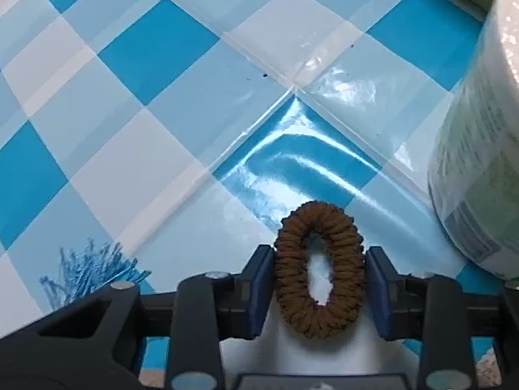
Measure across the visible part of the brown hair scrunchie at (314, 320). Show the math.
Physical span ≈ 5.3 cm
Edge pixels: (317, 201), (321, 338)
Span in the image = sqrt((321 - 317)^2 + (338 - 201)^2) = 137 px
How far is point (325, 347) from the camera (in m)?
0.17
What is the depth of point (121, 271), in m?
0.18
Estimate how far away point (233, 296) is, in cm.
11.1
